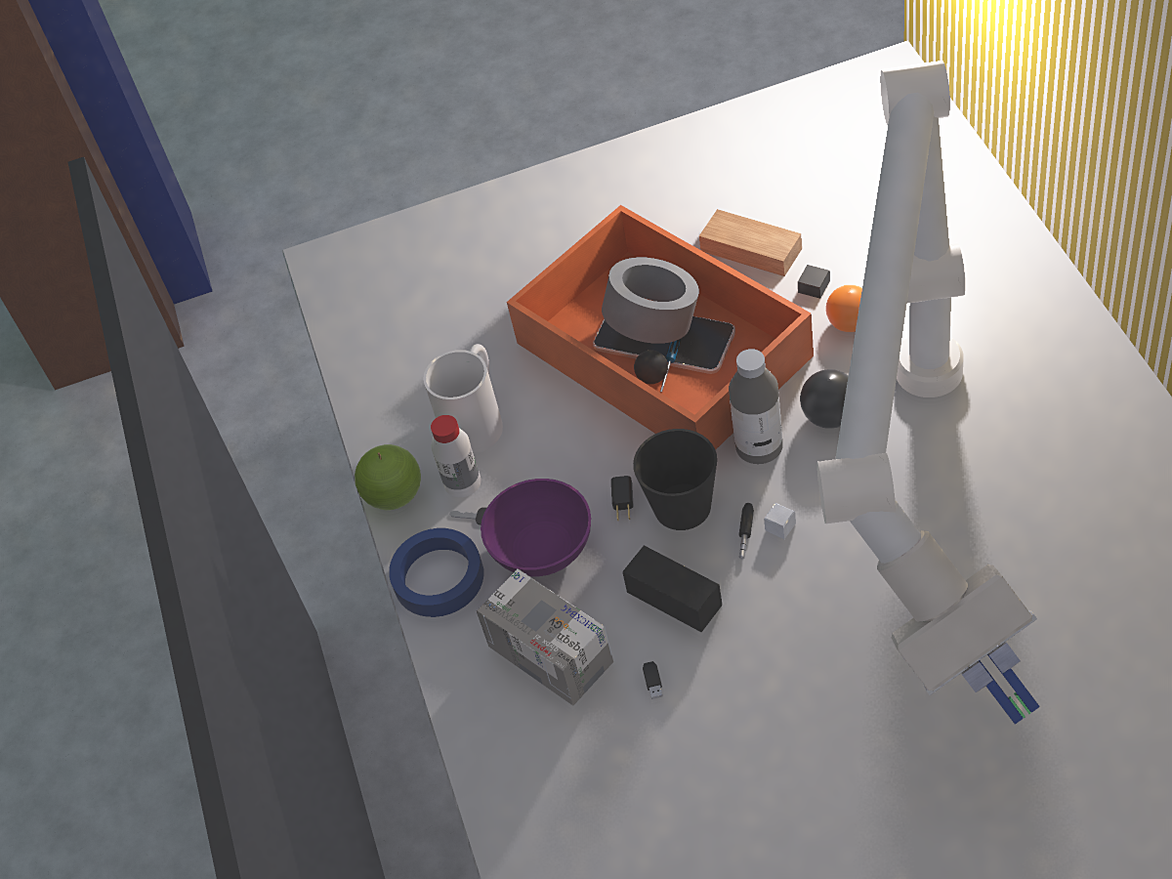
> Give the depth of the ball at <650, 366> relative to the camera. Answer in m. No need to be exact. Leave out the unit.
2.0
> What distance is the bottle at <454, 457> from the camera at? Answer in m. No need to be exact. Leave out the unit.
1.9
> The box at <545, 636> — depth? Answer in m. No need to be exact. Leave out the unit.
1.8
> Does the spot at <651, 859> appear deeper in the image than the spot at <872, 201>? Yes or no?
no
> Which is more close to camera, the spot at <955, 657> or the spot at <1020, 343>?
spot at <955, 657>
> Say the depth of the spot at <1040, 670>. Answer in m. No need to be exact. Leave out the unit.
1.8
> Could you tell me how far apart the bottle at <454, 457> and the spot at <1020, 343> really are? Answer in m. No need to be exact. Leave out the unit.
0.7
> Work out how far the spot at <662, 462> is from the camera's viewpoint. Answer in m. No need to be exact. Leave out the unit.
1.9
